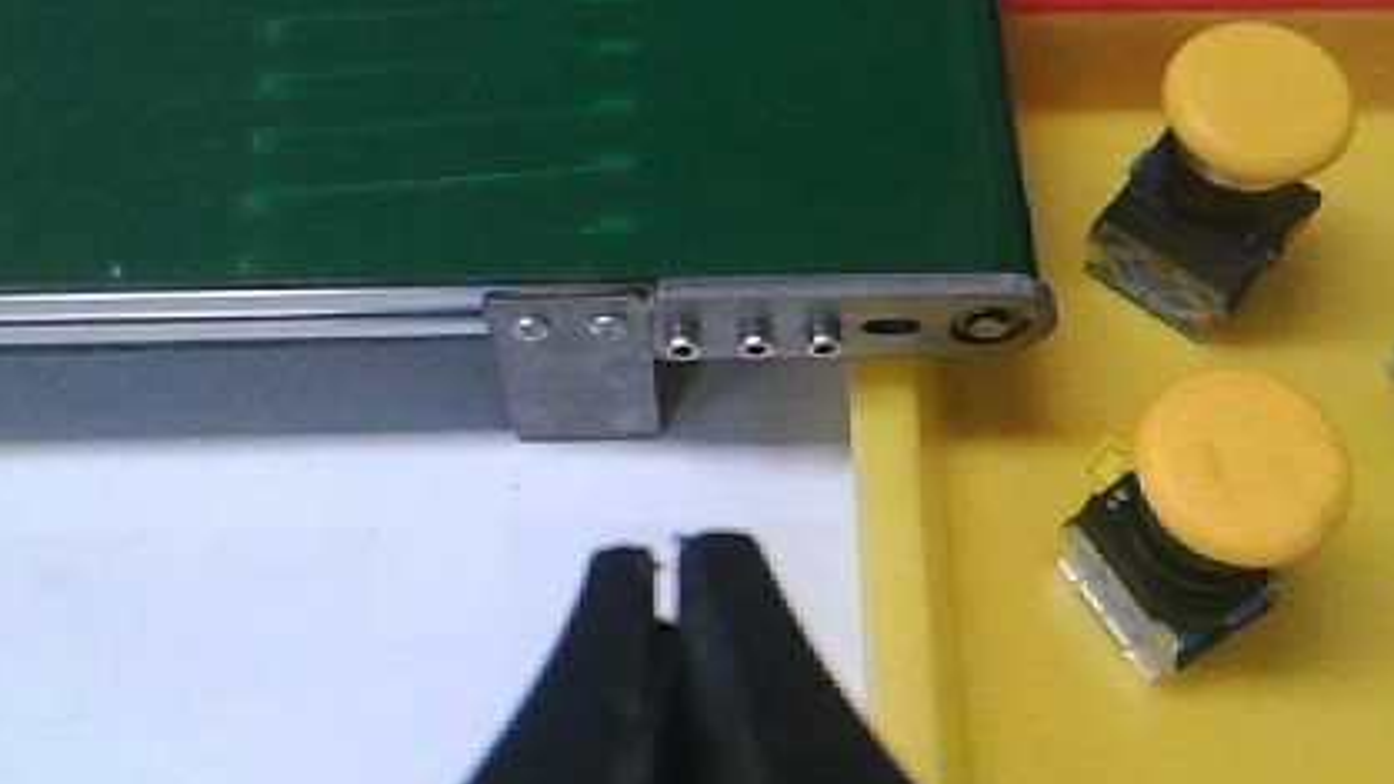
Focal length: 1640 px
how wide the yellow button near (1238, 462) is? 3.7 centimeters
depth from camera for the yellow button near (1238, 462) 29.7 centimeters
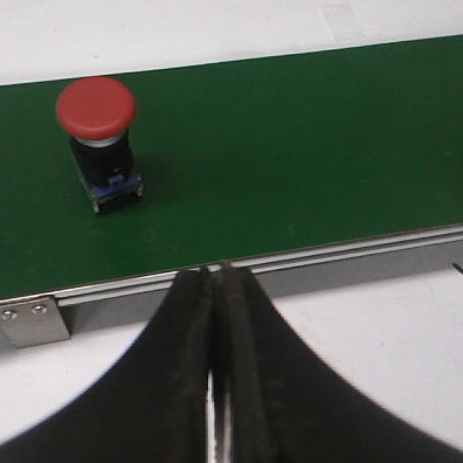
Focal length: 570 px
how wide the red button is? 3.6 centimeters
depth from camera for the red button 26.8 centimeters
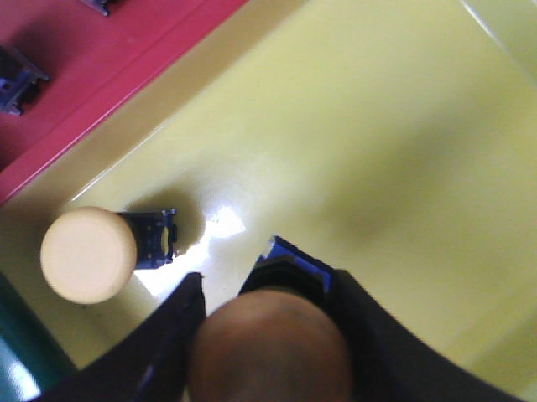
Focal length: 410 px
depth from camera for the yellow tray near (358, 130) 24.4 centimeters
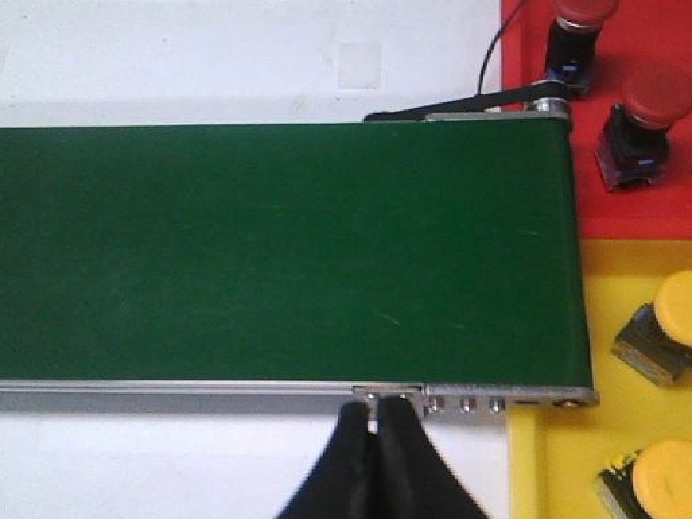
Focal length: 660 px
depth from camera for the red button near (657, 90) 35.3 centimeters
